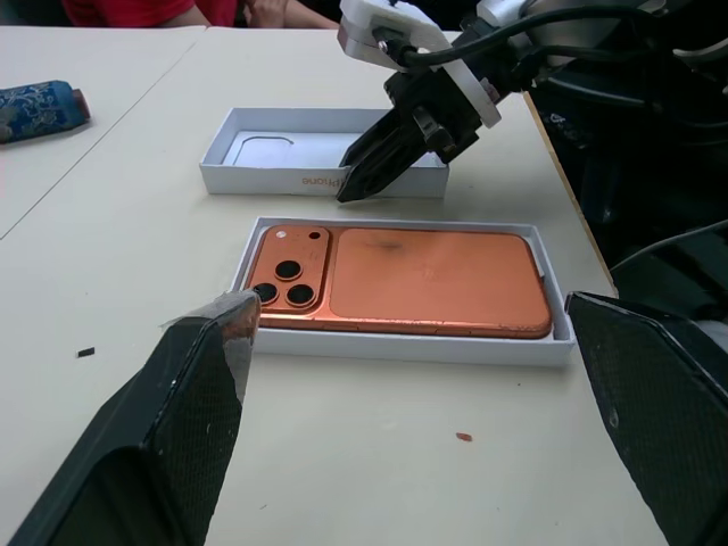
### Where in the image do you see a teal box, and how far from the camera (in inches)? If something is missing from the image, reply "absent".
absent

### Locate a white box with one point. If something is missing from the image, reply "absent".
(398, 345)

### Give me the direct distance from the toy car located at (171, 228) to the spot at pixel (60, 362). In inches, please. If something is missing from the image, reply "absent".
absent

